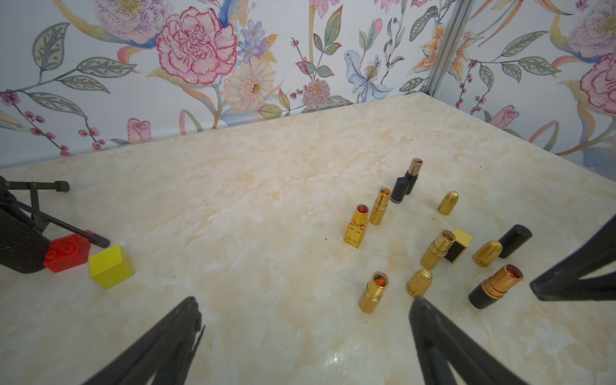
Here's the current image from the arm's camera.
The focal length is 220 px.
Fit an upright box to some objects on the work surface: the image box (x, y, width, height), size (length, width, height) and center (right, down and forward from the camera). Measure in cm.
1. gold lipstick tube: [358, 271, 31, 42]; [1.9, 1.8, 5.9]; [6.8, 10.4, 23.7] cm
2. gold lipstick tube: [468, 265, 55, 44]; [2.3, 1.8, 6.5]; [20.7, 10.1, 24.6] cm
3. yellow block: [89, 245, 45, 44]; [3.3, 3.1, 3.1]; [-23.1, 8.3, 25.7] cm
4. gold lipstick tube: [344, 204, 25, 44]; [2.3, 2.0, 6.0]; [6.7, 4.5, 29.8] cm

